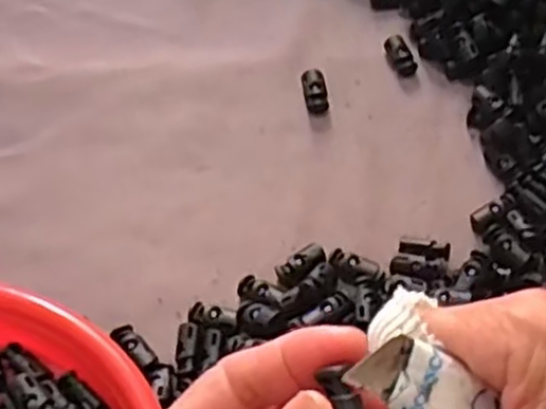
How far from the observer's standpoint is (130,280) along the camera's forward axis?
0.42 meters

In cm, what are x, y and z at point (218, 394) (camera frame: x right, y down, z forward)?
(-1.5, 5.4, 22.3)

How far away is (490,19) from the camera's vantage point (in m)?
0.48

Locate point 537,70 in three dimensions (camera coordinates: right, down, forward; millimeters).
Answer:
(157, -80, 451)

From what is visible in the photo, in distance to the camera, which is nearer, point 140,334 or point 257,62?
point 140,334

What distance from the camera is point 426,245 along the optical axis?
0.41m

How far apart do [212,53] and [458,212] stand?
0.619 ft

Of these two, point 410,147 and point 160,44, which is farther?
point 160,44

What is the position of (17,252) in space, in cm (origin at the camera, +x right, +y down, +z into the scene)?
(-13.5, 2.6, 43.6)

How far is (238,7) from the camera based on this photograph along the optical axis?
0.52m

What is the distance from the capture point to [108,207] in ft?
1.49

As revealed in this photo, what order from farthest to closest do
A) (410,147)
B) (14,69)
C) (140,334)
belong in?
(14,69)
(410,147)
(140,334)

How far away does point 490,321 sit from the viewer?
20.5 cm

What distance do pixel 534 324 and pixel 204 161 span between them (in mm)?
294

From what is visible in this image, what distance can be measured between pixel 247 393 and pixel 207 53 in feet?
1.05

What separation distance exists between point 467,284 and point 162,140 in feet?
0.66

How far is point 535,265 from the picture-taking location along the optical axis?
398 mm

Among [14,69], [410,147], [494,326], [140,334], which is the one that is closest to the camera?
[494,326]

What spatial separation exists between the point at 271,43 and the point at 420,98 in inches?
4.01

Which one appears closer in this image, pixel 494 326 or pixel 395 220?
pixel 494 326

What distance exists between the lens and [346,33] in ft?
1.66

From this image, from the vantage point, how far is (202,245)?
1.428ft

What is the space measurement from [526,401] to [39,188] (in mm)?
336
